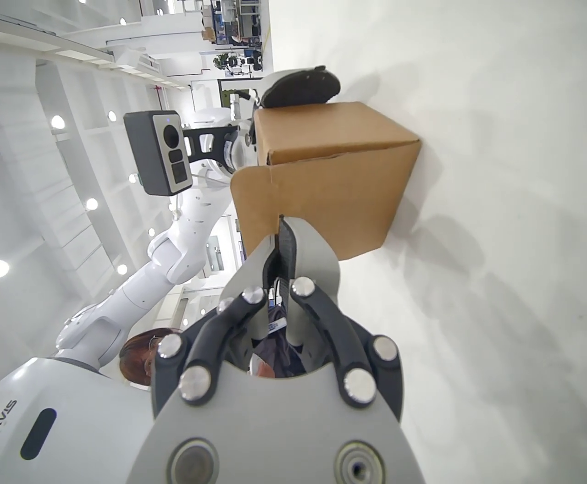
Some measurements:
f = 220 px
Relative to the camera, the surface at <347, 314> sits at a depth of 10 in.
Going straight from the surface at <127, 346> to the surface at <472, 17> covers 41 in.
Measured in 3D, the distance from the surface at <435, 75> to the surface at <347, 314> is 9 in.
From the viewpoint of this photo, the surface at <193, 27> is 169 in away.
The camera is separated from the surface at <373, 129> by 5 in.
